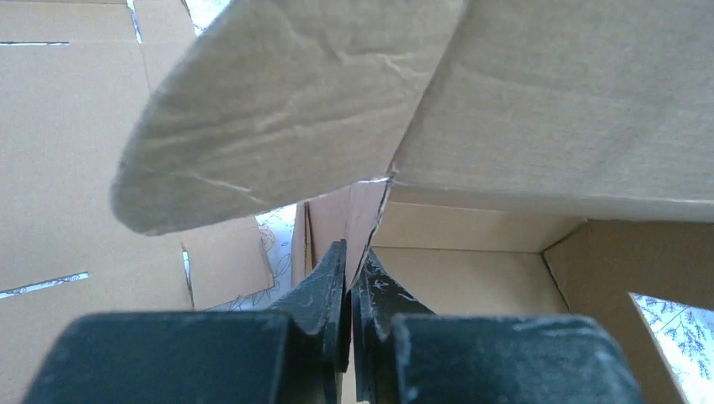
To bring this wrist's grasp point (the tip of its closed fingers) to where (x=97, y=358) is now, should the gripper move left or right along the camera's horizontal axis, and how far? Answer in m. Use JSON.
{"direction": "left", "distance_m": 0.020}

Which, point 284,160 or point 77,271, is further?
point 77,271

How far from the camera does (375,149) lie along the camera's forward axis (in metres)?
0.074

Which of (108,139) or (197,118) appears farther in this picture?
(108,139)

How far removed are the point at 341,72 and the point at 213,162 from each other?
0.091 ft

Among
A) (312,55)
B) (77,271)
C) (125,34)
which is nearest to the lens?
(312,55)

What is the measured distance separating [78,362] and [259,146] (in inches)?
1.69

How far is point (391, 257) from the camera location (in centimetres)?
31.5

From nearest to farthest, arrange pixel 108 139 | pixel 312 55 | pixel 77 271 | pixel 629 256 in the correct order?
pixel 312 55 → pixel 77 271 → pixel 629 256 → pixel 108 139

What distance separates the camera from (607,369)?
3.0 cm

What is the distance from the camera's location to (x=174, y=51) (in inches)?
14.98

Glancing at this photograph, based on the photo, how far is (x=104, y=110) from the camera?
12.57 inches

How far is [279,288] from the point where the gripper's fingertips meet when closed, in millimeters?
149

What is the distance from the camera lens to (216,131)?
61 mm

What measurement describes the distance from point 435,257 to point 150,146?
29.5cm

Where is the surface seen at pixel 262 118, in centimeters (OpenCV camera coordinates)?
(-1.7, -1.5, 6.2)

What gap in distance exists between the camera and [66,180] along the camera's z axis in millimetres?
277

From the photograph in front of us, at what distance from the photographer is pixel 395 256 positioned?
1.047 feet

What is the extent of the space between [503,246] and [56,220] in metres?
0.374

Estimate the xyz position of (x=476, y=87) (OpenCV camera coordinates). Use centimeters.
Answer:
(2.2, -2.2, 6.7)

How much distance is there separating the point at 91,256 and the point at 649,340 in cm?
41.1

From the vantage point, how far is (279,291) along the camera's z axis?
27.6 cm

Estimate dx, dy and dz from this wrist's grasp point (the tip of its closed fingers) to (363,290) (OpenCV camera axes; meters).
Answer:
(0.003, 0.003, -0.057)

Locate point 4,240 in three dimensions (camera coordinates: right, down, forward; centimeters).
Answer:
(-24.1, 2.3, 24.4)

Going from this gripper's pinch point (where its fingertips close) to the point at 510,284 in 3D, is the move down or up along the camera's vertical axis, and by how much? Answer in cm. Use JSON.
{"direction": "down", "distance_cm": 5.5}

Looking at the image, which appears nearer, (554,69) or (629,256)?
(554,69)

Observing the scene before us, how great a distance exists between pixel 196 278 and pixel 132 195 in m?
0.215
